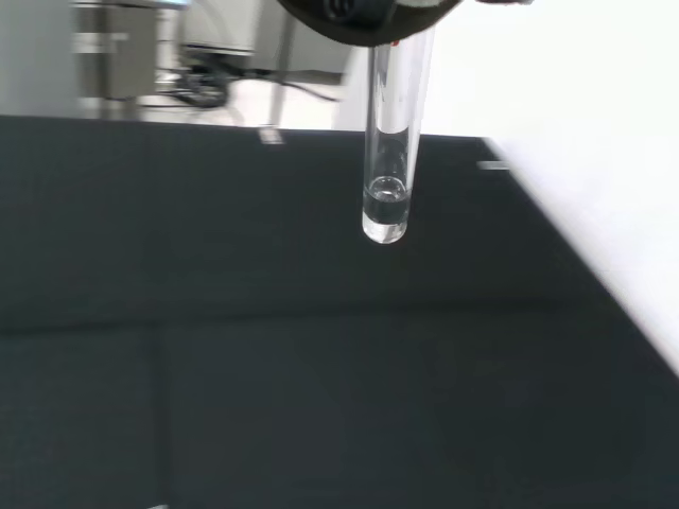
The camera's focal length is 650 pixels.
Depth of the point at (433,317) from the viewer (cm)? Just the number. 64.7
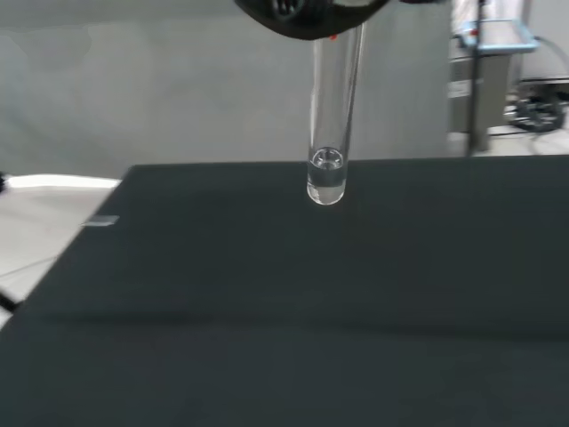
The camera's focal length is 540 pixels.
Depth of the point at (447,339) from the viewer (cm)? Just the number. 54.5
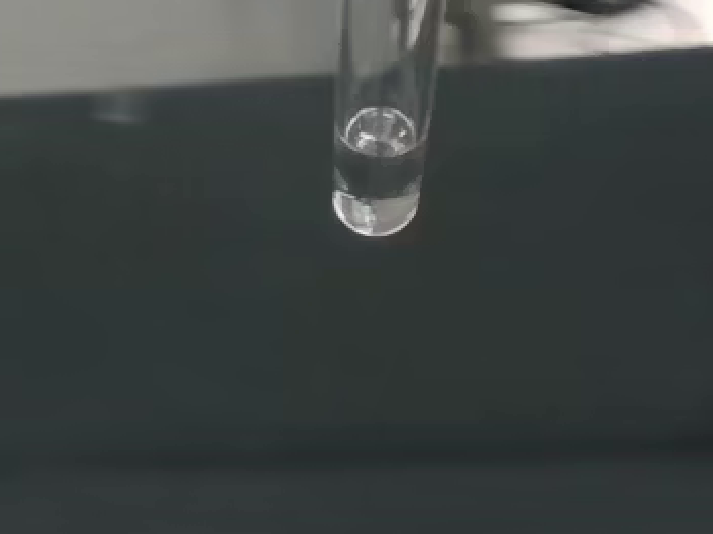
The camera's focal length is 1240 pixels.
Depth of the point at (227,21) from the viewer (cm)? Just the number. 188.1
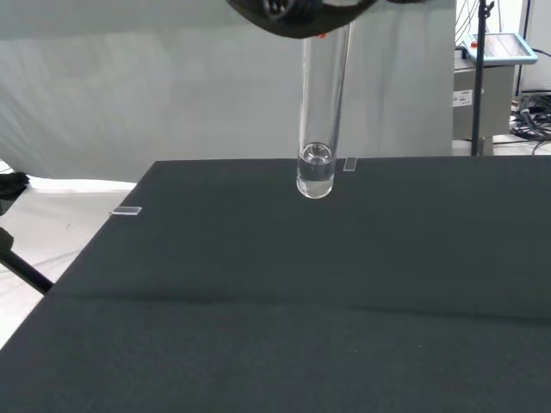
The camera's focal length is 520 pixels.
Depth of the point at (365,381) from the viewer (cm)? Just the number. 50.2
